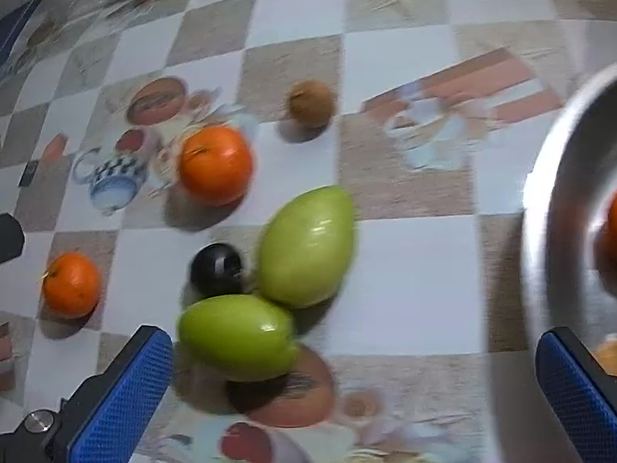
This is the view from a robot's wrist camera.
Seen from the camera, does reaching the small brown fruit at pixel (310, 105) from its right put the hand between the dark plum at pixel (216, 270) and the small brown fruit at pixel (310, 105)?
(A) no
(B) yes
A
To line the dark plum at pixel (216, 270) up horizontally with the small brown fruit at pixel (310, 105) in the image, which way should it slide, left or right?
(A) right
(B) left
A
